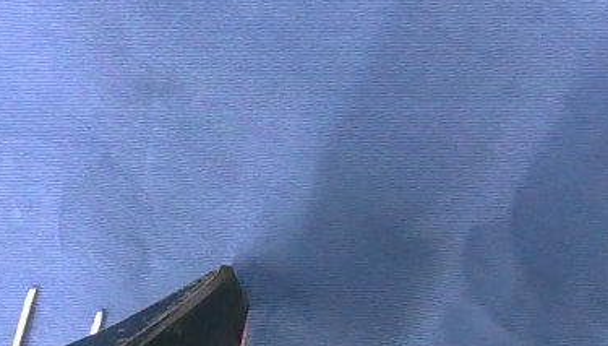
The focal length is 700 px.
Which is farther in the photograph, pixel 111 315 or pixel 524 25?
pixel 111 315

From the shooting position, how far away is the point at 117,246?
6.28 inches

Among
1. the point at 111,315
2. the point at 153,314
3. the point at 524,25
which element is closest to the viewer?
the point at 153,314

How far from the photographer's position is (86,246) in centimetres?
16.0

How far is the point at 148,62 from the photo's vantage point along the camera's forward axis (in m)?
0.152

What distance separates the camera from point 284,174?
152 millimetres

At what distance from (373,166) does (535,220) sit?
37mm

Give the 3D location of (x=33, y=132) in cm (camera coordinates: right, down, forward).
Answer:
(-5.4, -0.8, 15.8)

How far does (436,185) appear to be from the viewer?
14.8cm

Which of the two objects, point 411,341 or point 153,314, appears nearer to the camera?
point 153,314

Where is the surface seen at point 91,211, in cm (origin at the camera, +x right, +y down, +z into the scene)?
(-4.4, 0.8, 15.9)

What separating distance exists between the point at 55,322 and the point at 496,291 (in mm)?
97

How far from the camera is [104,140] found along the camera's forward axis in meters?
0.156

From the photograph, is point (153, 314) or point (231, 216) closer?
point (153, 314)

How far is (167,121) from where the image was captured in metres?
0.154

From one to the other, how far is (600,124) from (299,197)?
6.6cm

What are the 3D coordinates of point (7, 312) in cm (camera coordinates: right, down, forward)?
(-6.3, 3.1, 16.5)

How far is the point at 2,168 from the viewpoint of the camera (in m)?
0.160

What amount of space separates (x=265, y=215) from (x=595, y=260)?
7.3 centimetres

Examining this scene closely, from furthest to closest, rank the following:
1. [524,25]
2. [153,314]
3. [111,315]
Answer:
[111,315]
[524,25]
[153,314]

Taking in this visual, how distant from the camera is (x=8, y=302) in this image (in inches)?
6.49

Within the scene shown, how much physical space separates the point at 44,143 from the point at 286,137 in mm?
50
